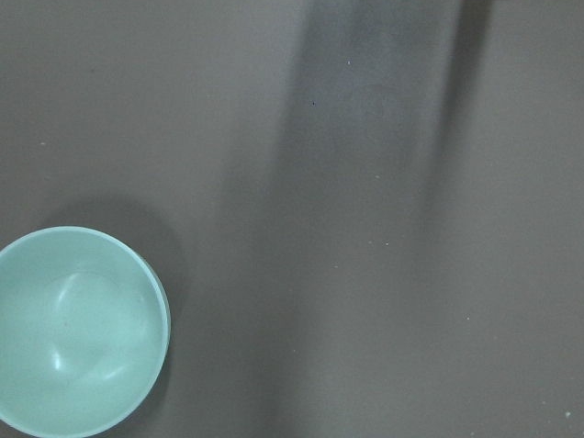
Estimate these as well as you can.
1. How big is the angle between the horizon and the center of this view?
around 85°
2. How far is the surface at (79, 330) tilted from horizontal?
around 3°
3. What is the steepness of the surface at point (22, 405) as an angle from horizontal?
around 73°
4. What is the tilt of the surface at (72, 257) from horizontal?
around 60°
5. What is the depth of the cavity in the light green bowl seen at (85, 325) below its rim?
around 5.0 cm
